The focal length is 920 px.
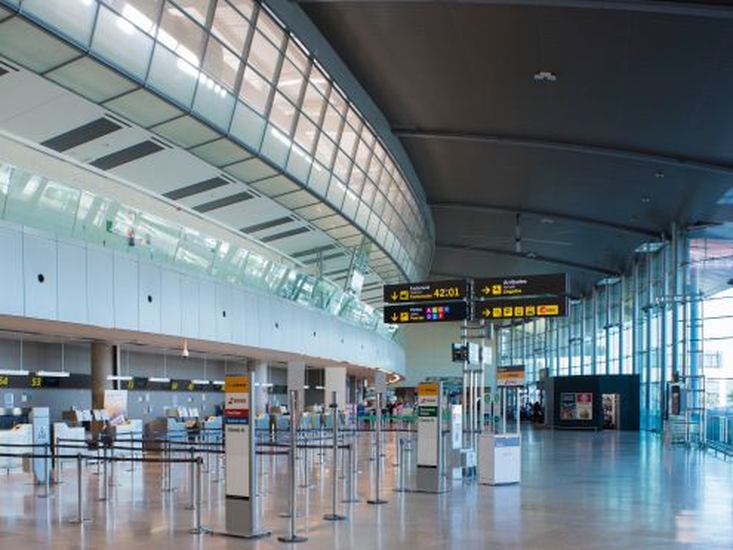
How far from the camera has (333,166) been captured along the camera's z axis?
25047 mm

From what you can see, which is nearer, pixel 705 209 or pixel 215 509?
pixel 215 509

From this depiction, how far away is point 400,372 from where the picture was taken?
64.7 meters

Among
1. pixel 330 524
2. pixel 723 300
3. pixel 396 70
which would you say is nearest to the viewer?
pixel 330 524

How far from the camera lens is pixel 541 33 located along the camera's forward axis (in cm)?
1742

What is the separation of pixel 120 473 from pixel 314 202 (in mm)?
8836

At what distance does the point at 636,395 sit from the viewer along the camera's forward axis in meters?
45.6

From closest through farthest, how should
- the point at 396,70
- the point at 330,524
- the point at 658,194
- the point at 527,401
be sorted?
the point at 330,524, the point at 396,70, the point at 658,194, the point at 527,401

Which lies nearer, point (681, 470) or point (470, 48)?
point (470, 48)

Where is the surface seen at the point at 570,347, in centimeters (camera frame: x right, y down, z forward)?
(1323, 470, 6041)

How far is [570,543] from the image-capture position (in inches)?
438

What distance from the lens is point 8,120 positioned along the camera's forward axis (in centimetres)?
1871

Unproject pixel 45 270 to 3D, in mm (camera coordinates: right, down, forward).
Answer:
(-6615, -92, 18809)

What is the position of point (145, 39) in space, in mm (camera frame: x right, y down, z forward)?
(-3758, -4011, 15619)

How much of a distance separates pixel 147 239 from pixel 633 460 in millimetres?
14186

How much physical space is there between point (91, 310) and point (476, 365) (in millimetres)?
8637

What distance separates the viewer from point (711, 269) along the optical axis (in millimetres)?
37638

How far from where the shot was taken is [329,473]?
2094cm

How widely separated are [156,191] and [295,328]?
32.9 feet

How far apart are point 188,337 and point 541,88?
11.5 meters

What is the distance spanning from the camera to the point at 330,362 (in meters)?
41.3

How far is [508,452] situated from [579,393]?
30.9 metres

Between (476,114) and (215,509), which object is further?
(476,114)
